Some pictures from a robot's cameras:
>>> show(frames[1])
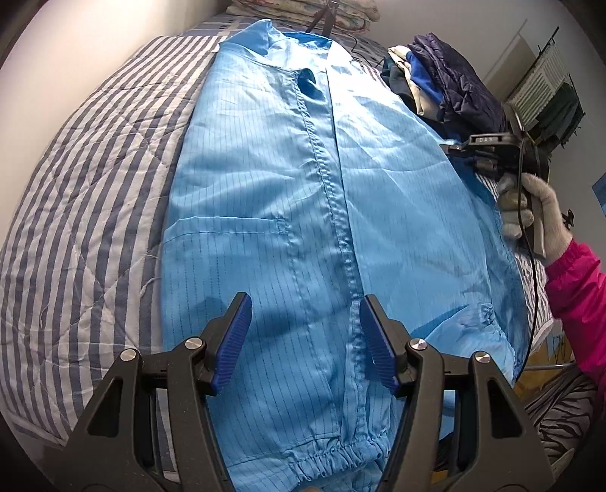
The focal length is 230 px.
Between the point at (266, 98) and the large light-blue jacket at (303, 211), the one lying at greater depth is the point at (266, 98).
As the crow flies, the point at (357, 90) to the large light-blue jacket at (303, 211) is 0.315 meters.
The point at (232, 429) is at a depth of 0.102 meters.
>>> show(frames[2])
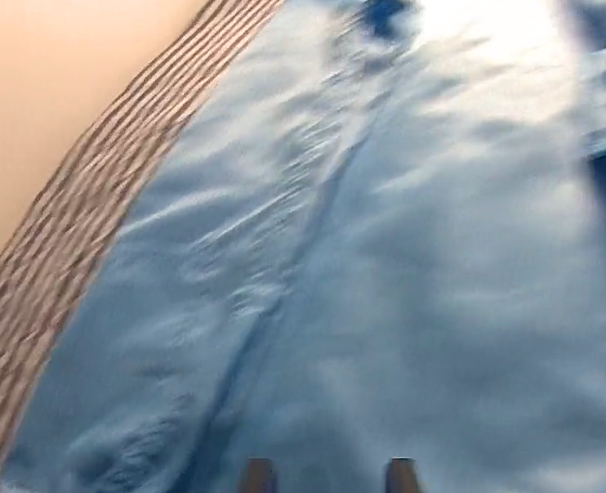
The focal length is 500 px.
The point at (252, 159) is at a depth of 0.330 meters.
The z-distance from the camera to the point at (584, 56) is 0.292 meters.
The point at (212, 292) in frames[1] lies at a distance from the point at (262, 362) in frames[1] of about 0.054 meters.
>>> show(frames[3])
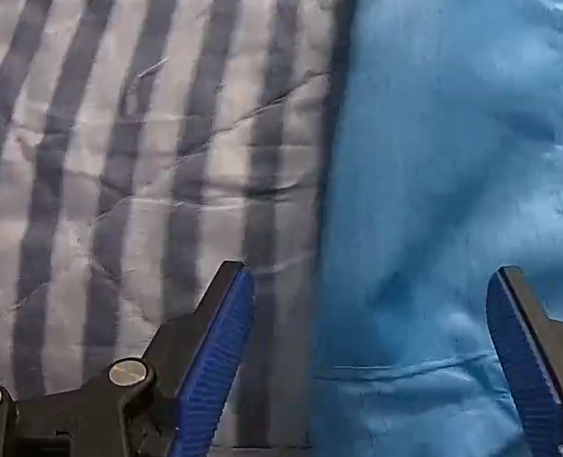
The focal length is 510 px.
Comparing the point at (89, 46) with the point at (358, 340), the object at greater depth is the point at (89, 46).
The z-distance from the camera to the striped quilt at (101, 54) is 0.160 meters.
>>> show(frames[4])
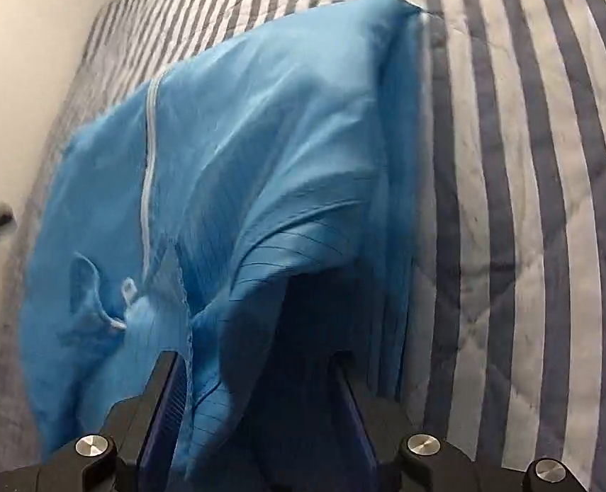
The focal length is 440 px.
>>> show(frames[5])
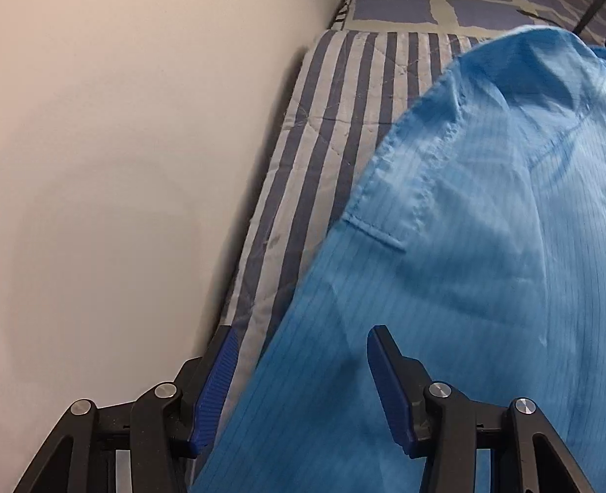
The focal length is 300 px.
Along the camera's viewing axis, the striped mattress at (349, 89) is 0.249 meters out.
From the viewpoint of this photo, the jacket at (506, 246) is 0.128 meters away.
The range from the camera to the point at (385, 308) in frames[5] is 0.140 meters.
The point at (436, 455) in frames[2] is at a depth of 0.175 meters.
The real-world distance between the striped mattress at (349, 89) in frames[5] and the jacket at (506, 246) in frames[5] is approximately 0.196 meters.
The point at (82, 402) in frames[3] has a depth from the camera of 0.078 meters.
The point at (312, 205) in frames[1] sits 0.194 meters from the camera.
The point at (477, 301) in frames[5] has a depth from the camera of 0.127 meters.
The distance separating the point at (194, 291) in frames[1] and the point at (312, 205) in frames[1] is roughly 0.116 meters.
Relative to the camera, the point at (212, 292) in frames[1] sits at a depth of 0.135 meters.
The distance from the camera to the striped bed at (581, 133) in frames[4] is 0.143 meters.
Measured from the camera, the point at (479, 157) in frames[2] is 0.268 meters away.
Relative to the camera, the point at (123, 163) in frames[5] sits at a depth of 0.156 meters.
